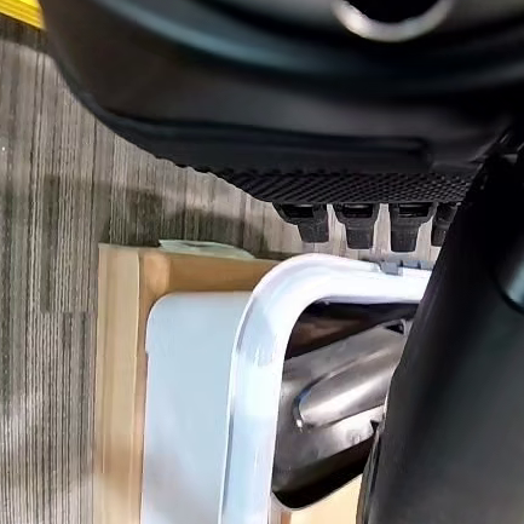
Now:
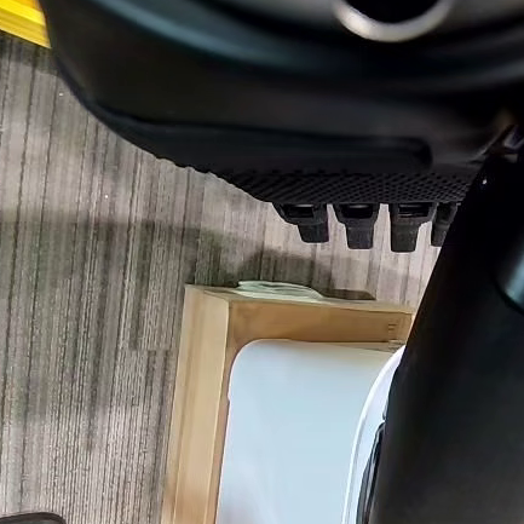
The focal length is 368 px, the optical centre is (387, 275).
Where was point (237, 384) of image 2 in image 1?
[155, 338]
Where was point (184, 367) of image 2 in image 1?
[103, 327]
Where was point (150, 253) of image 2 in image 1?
[57, 210]
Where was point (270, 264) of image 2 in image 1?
[194, 223]
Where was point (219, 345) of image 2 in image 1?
[134, 299]
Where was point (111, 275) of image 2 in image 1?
[15, 233]
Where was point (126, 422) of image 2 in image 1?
[45, 387]
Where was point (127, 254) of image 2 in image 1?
[31, 211]
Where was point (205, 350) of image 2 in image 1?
[121, 307]
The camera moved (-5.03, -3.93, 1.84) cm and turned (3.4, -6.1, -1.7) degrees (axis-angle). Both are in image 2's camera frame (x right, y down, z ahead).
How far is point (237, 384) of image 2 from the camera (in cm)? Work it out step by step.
Match in image 1: (155, 338)
Lens distortion: small
Corrected for the turn = (155, 338) rotated by (-3.4, 6.1, 1.7) degrees = (202, 350)
Shift in x = 202 - 237 = -35 px
Pixels from centre = 202 - 387 = -185 px
Depth = (focal length * move right - pixels from centre * move ahead) / shift = (368 * (-5.03) - (-185) * 1.84) / (-35) = (-1851.04 - (-340.4)) / (-35) = -1510.64 / (-35) = 43.2 cm
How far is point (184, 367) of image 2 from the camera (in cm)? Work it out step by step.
Match in image 1: (103, 327)
Lens distortion: small
Corrected for the turn = (103, 327) rotated by (-3.4, 6.1, 1.7) degrees = (157, 338)
Shift in y = 338 - 367 = -29 px
Pixels from centre = 338 - 275 = 63 px
Depth = (focal length * move down - pixels from centre * move ahead) / shift = (368 * (-3.93) - 63 * 1.84) / (-29) = (-1446.24 - 115.92) / (-29) = -1562.16 / (-29) = 53.9 cm
